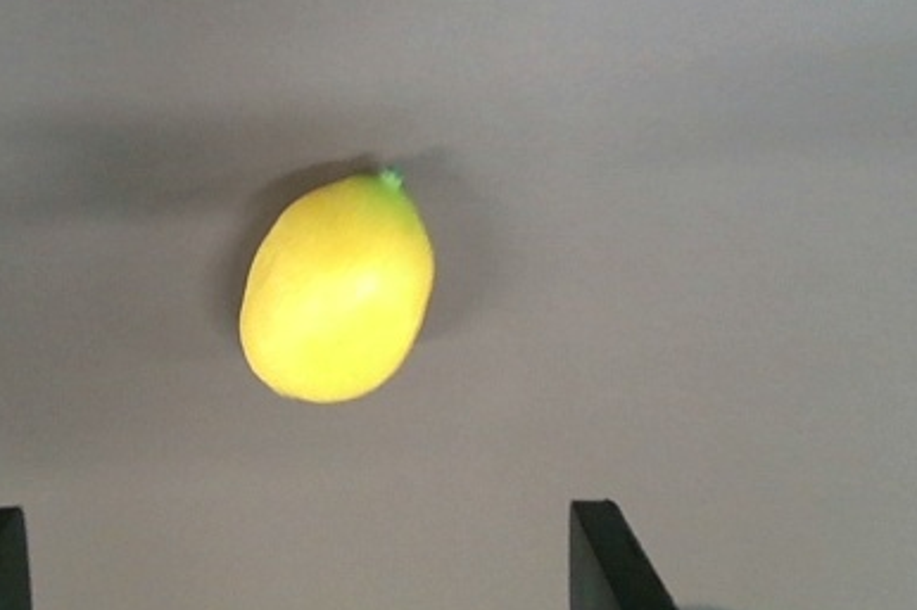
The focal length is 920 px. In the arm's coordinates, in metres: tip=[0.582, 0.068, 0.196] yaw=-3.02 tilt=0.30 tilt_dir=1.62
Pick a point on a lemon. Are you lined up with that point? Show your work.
Lemon: at (343, 271)
Spot straight below the gripper: (338, 132)
Gap right in the picture ≈ 0.003 m
Gap up in the picture ≈ -0.026 m
Picture right, in the arm's axes = (cos(yaw), sin(yaw)) = (cos(-3.02), sin(-3.02)) = (-0.993, -0.121)
Picture up, in the arm's axes = (-sin(yaw), cos(yaw)) = (0.121, -0.993)
Move = gap right × picture right + gap up × picture up = 0.003 × (-0.993, -0.121) + (-0.026) × (0.121, -0.993) = (-0.006, 0.025) m
New position = tip + move = (0.582, 0.068) + (-0.006, 0.025) = (0.576, 0.093) m
Distance to move = √((-0.006)² + 0.025²) = 0.026 m
Lined up (within 0.02 m)? 0.026 ≥ 0.02, so no
